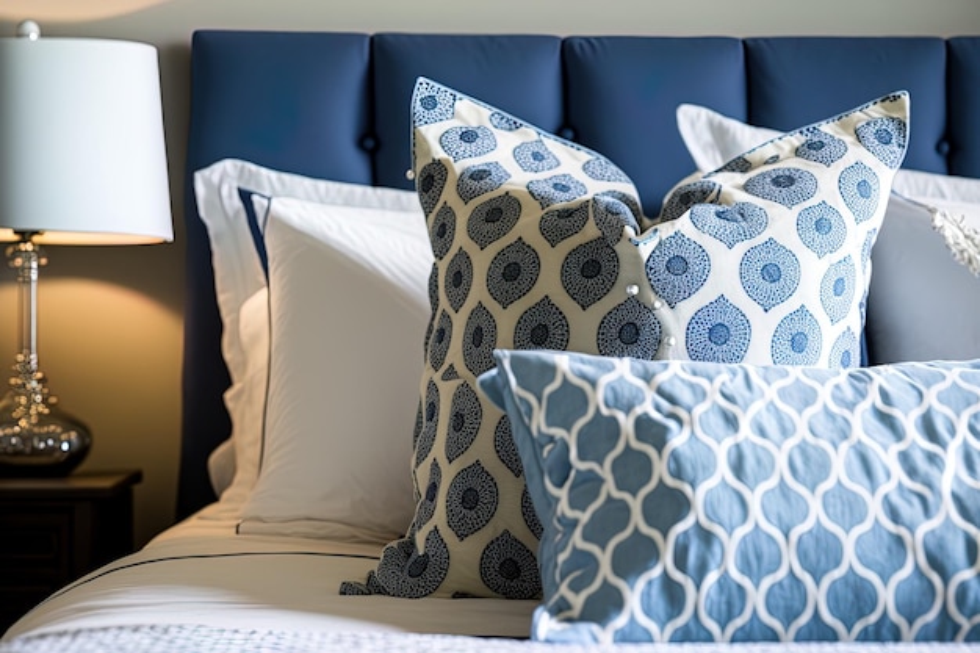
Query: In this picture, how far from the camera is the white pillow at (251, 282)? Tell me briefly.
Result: The camera sees the white pillow at (251, 282) at a depth of 2.50 m.
